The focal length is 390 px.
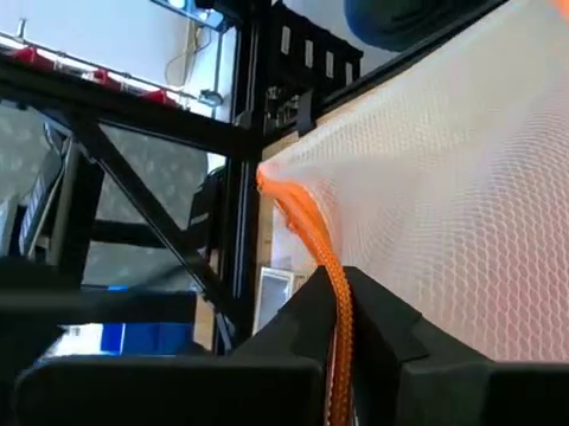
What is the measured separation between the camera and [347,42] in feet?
2.176

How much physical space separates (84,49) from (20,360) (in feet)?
8.340

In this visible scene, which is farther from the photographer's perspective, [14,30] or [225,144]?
[14,30]

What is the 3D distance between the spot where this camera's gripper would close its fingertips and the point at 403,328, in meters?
0.043

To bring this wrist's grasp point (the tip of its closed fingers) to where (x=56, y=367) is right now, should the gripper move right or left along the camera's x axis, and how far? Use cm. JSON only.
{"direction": "left", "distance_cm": 3.6}

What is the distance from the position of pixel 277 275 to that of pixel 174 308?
0.495 meters

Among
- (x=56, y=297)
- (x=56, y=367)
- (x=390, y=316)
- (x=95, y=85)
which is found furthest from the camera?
(x=95, y=85)

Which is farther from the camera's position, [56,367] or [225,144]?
[225,144]

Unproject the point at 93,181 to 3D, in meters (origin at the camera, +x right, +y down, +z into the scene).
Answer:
(-0.348, -0.057, 0.713)

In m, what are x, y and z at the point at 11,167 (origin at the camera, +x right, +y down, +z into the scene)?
(-1.120, -0.187, 1.617)

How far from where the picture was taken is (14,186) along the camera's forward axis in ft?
5.330

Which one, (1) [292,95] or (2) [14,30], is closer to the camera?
(1) [292,95]

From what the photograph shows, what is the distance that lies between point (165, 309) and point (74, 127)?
0.534 metres

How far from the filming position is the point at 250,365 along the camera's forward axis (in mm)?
35

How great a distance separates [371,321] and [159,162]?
2.254 metres

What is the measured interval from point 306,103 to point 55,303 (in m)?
0.325

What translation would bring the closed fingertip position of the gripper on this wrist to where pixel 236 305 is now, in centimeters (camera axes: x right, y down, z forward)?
(-7.3, 9.4, 36.4)

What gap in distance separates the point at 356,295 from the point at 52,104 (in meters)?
0.415

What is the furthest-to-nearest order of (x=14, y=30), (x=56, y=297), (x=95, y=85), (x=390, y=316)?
(x=14, y=30) > (x=95, y=85) > (x=56, y=297) > (x=390, y=316)

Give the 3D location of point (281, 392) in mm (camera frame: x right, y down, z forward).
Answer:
(0, 16, 35)

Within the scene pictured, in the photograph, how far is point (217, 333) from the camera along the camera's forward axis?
50.1cm

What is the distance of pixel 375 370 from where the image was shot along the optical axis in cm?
6.8

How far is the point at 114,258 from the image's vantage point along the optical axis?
1841 millimetres

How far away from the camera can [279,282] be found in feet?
1.428

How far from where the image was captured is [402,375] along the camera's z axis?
0.055 metres

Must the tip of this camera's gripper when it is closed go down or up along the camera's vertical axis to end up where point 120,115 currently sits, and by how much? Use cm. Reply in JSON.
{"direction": "up", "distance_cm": 12.7}

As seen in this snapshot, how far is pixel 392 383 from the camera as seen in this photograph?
0.194 feet
